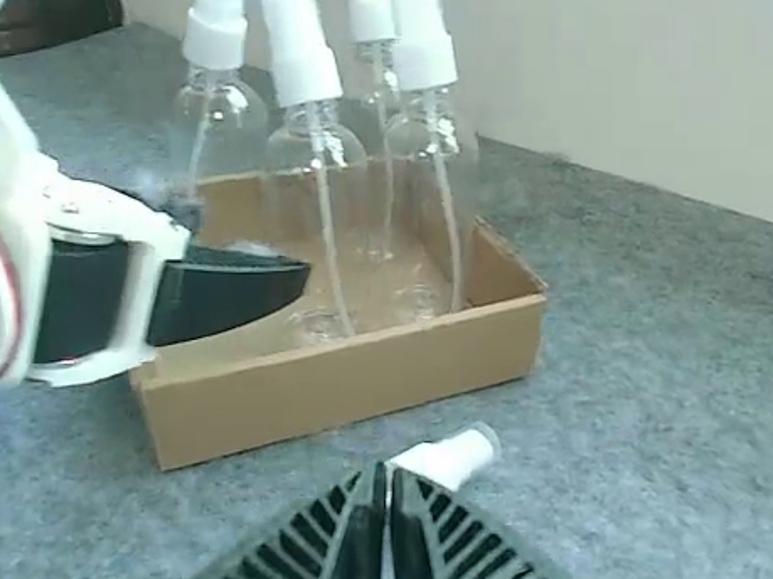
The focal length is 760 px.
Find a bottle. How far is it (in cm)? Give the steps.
Location: (433, 147)
Endpoints: (388, 144), (477, 140)
Apparent span = √((477 − 388)² + (144 − 140)²) = 89 px
Real span ≈ 3.5 cm
Depth = focal length × real span / apparent span = 760 × 3.5 / 89 = 29.9 cm
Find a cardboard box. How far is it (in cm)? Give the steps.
Location: (228, 394)
Endpoints: (145, 417), (543, 285)
Apparent span = √((543 − 145)² + (417 − 285)²) = 419 px
Real span ≈ 15.4 cm
Depth = focal length × real span / apparent span = 760 × 15.4 / 419 = 27.9 cm
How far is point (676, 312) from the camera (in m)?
0.363
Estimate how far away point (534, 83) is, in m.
0.488
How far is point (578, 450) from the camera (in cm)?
28.7
